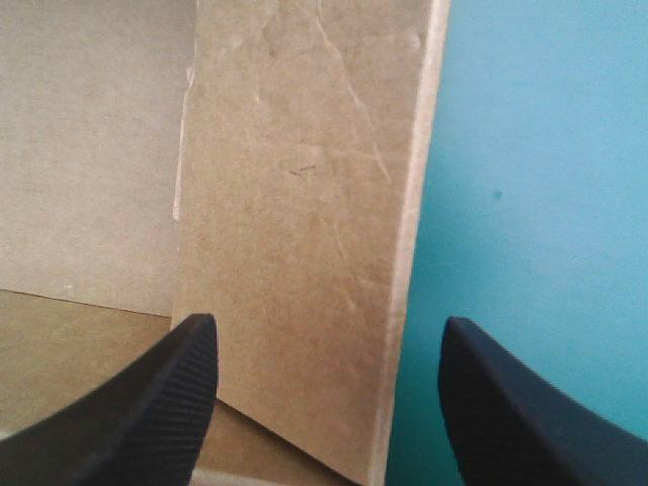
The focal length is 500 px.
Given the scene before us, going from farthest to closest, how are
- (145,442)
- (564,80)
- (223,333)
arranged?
(564,80) > (223,333) > (145,442)

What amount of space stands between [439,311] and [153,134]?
16.2cm

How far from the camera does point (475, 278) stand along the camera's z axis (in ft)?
0.750

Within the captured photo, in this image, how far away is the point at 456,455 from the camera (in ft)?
0.363

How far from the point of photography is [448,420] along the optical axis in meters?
0.114

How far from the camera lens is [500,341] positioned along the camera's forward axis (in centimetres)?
22.9

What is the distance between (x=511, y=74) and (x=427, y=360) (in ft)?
0.440

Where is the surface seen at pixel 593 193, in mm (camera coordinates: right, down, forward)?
(115, -11, 214)

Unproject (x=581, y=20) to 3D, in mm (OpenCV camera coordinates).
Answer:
(106, -82, 207)

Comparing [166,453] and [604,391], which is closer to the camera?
[166,453]

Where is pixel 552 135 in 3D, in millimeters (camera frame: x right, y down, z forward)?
(98, -36, 215)

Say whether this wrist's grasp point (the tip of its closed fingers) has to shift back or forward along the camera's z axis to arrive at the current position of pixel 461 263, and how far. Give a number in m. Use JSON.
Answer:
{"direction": "forward", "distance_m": 0.107}

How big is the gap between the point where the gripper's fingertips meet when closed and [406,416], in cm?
14.0

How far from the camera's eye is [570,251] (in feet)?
0.719

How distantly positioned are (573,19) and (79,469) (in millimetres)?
227

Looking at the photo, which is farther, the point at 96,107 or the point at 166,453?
the point at 96,107

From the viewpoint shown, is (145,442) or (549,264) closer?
(145,442)

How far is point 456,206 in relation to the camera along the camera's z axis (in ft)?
0.743

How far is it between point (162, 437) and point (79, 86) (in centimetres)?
21.7

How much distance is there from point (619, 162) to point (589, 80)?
36 mm

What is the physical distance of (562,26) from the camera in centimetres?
20.9

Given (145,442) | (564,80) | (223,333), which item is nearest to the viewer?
(145,442)

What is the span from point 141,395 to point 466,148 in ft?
0.588

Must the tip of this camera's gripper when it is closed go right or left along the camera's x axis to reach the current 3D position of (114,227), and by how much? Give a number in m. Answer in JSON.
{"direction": "left", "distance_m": 0.107}

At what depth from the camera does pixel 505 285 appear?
22.6cm

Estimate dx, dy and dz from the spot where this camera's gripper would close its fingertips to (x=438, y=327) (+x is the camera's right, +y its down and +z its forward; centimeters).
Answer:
(5.3, 1.8, 11.2)

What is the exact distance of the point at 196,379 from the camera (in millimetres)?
105
